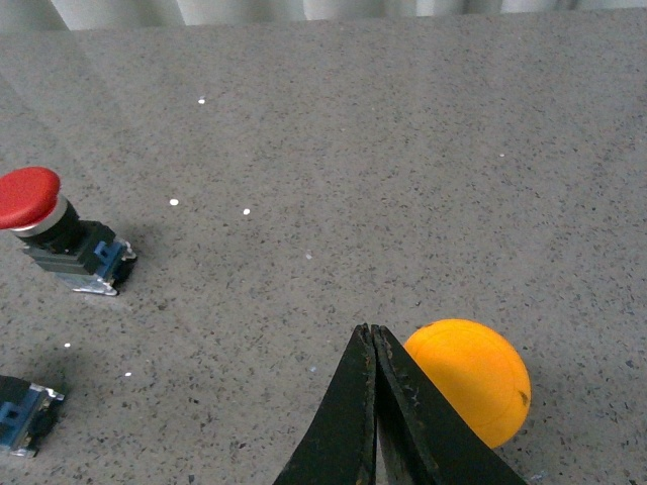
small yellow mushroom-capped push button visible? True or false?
True.

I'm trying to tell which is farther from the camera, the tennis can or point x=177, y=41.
Not in view.

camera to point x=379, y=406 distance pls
8.4 centimetres.

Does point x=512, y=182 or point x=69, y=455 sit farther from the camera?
Point x=512, y=182.

